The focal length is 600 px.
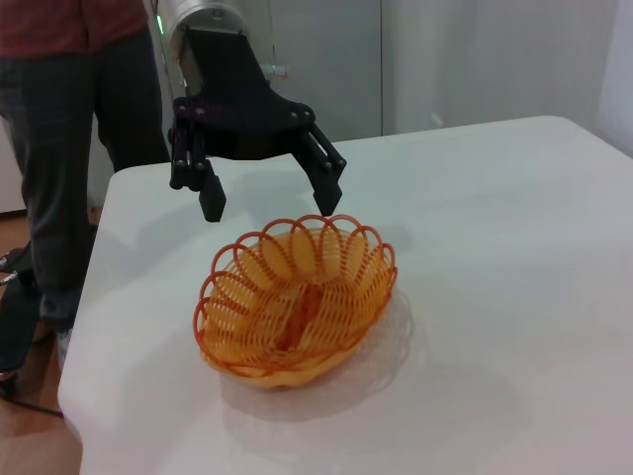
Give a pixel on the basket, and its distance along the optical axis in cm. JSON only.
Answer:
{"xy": [296, 302], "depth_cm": 48.6}

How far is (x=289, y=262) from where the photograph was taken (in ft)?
1.66

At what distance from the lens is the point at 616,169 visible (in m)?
0.70

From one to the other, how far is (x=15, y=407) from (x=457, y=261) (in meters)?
1.01

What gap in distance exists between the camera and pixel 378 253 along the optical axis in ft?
1.61

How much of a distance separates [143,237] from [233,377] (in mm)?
222

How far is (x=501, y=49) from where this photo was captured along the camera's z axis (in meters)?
1.03

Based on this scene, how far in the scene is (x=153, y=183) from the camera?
691 mm

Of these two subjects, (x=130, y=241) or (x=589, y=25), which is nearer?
(x=130, y=241)

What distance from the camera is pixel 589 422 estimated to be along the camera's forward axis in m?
0.39

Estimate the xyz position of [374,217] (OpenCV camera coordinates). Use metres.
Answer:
(0.053, -0.023, 0.618)

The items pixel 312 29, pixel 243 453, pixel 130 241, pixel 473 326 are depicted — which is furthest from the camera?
pixel 312 29

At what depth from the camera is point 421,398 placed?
41.1 centimetres

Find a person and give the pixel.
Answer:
(68, 148)

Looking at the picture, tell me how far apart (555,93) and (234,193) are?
1.717ft

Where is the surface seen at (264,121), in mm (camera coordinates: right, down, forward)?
(-37, -75, 382)

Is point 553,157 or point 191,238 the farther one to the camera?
point 553,157

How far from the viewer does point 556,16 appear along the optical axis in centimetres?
85.7

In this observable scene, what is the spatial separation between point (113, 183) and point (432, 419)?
1.542 feet
